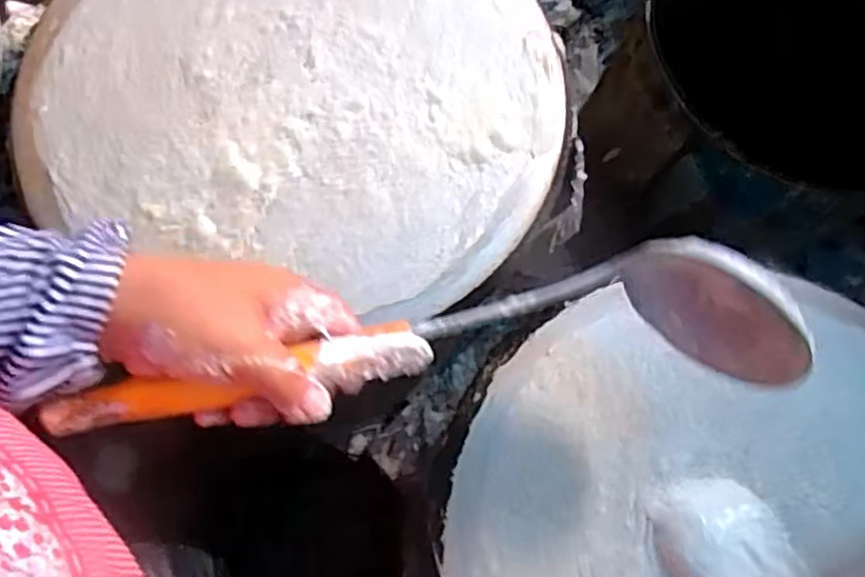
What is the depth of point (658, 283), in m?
0.315
